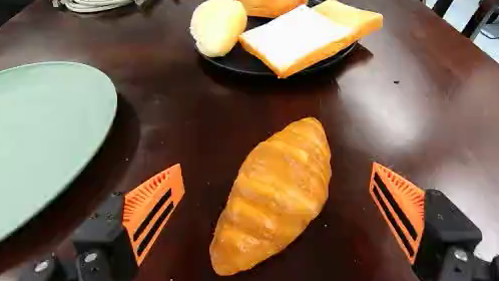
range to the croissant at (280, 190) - 16.1 cm.
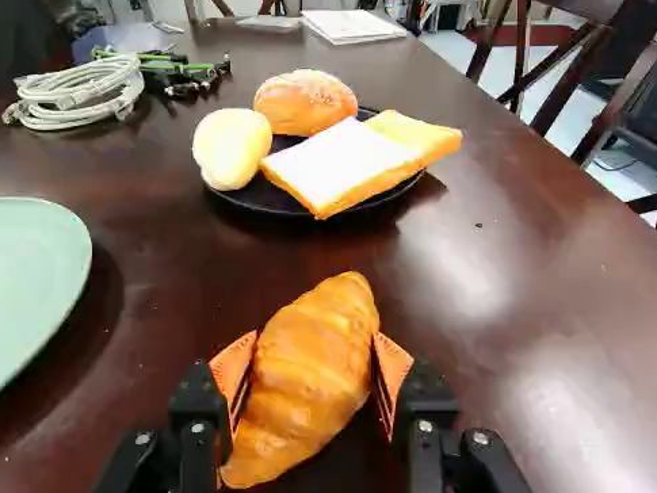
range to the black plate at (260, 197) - 30.8 cm.
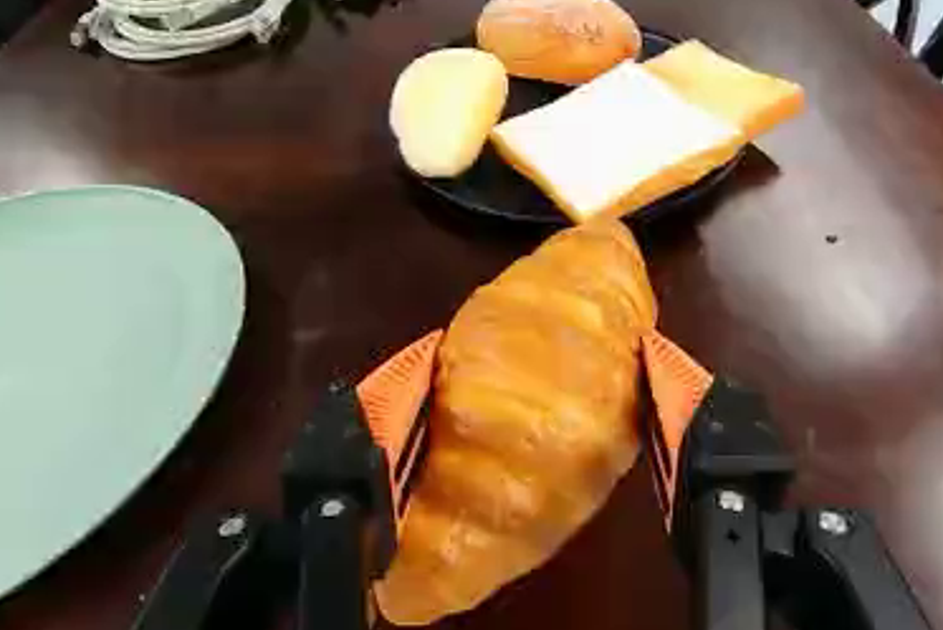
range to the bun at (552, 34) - 41.3 cm.
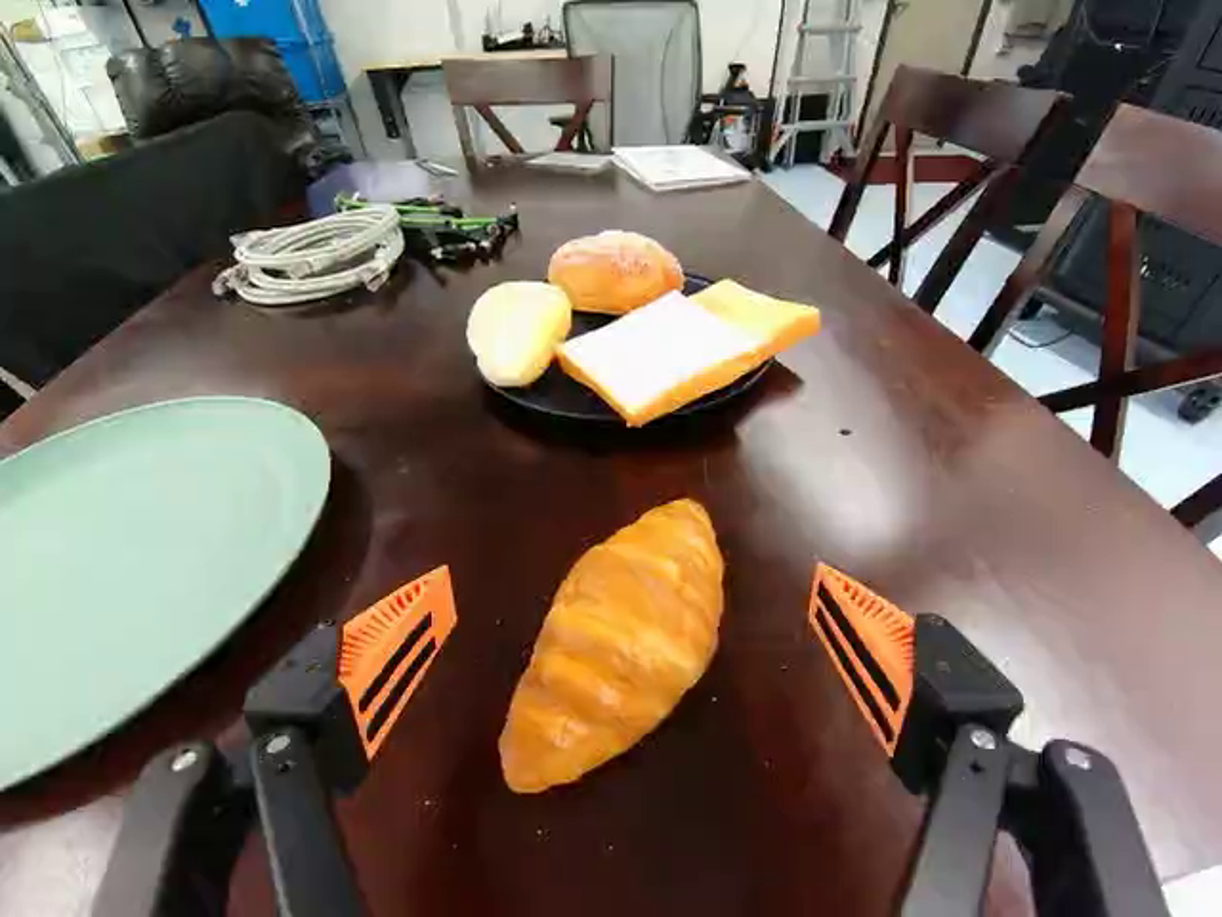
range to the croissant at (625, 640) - 16.6 cm.
